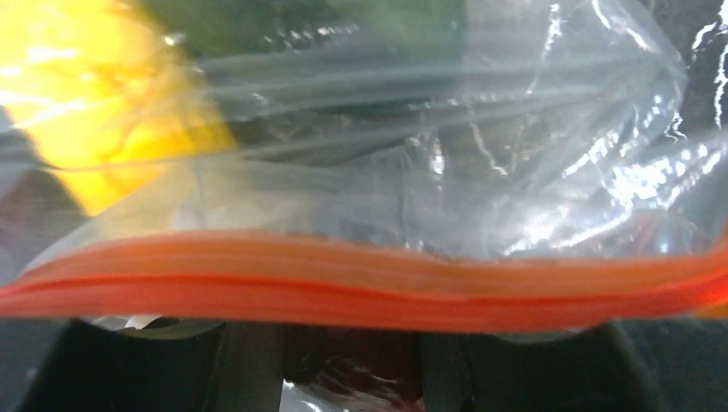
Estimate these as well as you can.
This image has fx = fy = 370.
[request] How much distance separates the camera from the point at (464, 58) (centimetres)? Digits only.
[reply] 12.1
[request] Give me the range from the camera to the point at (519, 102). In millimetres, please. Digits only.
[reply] 125
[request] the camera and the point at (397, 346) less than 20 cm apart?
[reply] yes
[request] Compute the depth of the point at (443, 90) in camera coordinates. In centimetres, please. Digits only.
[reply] 12.5
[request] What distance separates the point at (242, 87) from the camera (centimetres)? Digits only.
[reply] 13.0
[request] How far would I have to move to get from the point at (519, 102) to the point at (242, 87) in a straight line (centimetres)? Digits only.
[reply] 9.6
